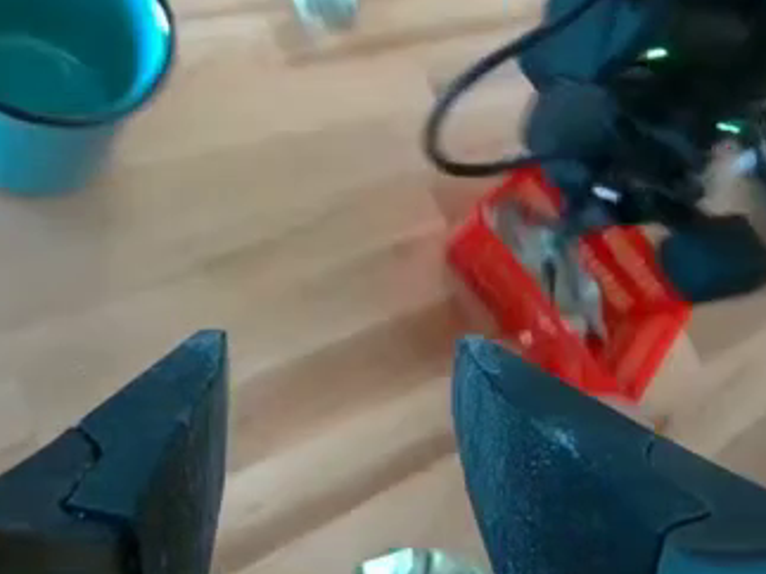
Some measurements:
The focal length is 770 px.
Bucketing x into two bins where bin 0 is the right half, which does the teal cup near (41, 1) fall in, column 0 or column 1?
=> column 1
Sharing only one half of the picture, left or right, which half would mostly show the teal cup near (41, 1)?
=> left
